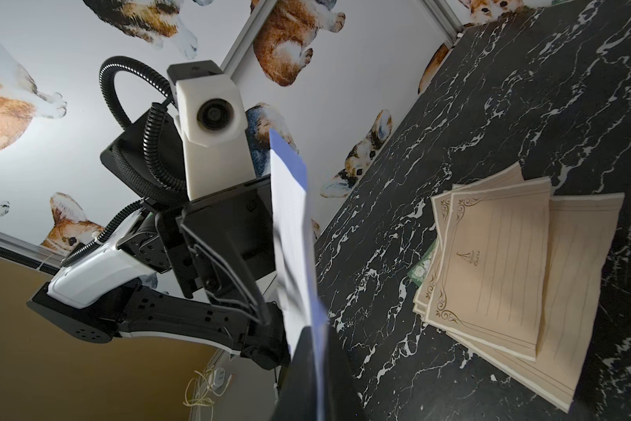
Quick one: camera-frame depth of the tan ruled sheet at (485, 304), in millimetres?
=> 305 millimetres.
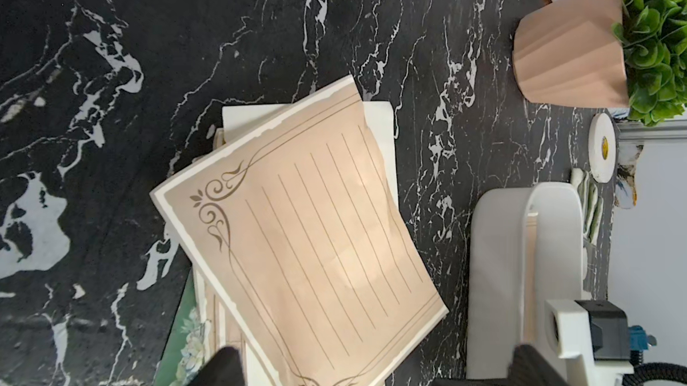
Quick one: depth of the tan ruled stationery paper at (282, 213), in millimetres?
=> 219 millimetres.
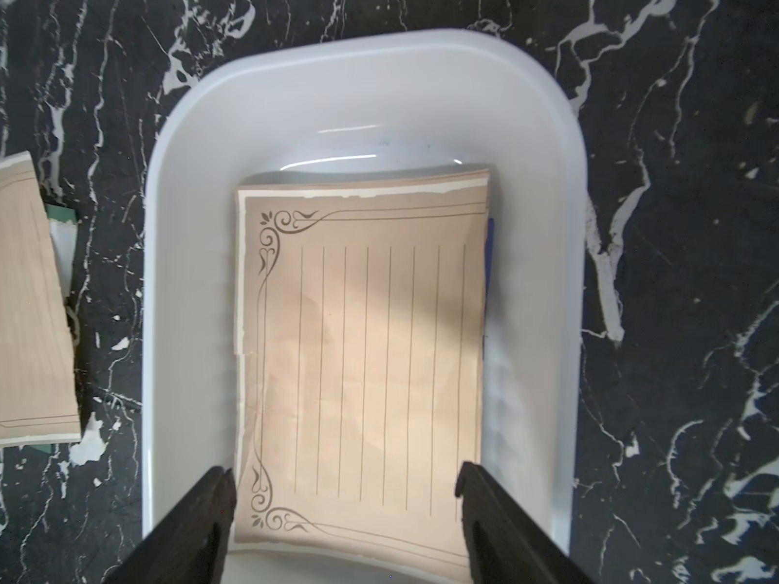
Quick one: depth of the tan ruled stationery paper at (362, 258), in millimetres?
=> 171 millimetres.
